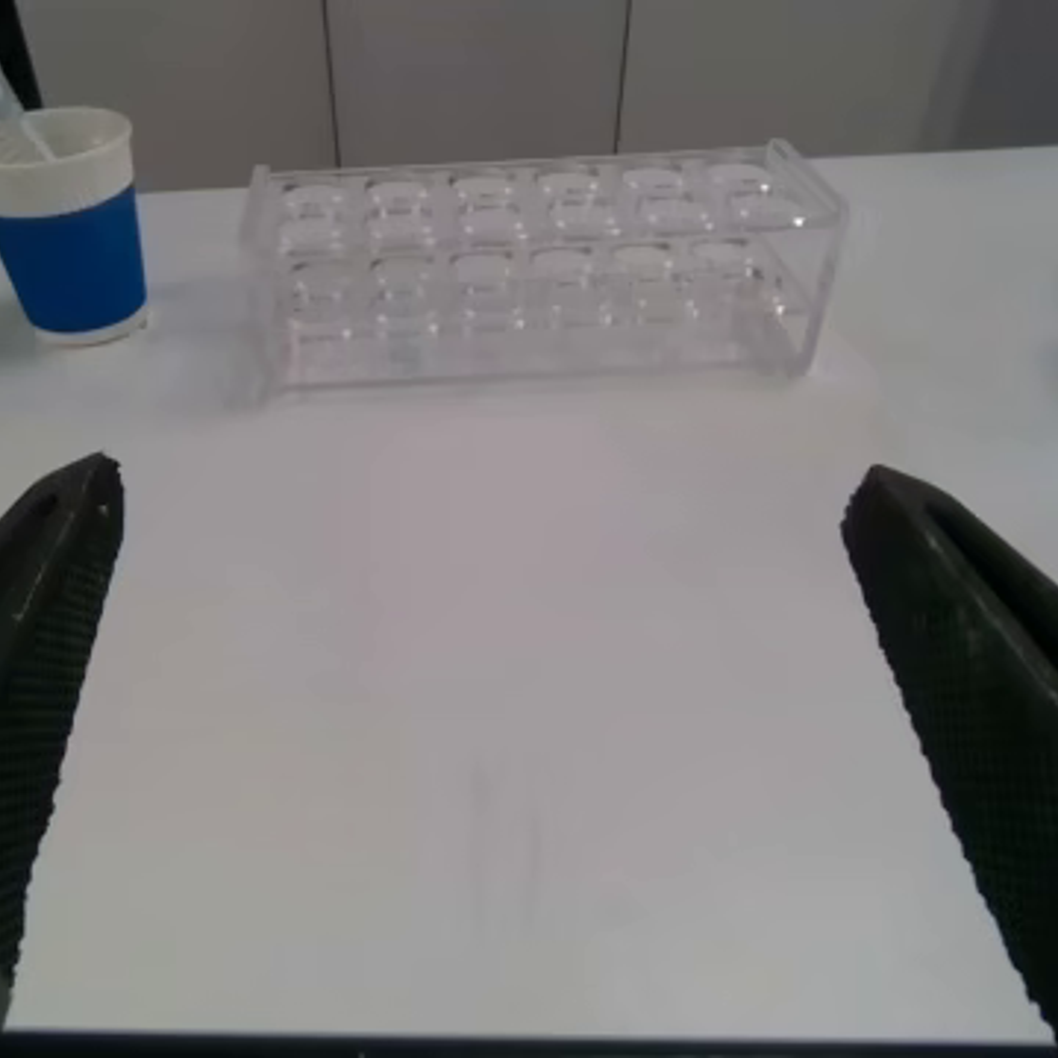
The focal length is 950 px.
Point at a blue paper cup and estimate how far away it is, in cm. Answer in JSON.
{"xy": [54, 204], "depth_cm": 40.7}
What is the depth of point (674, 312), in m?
0.405
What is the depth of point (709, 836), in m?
0.246
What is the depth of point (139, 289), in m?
0.460
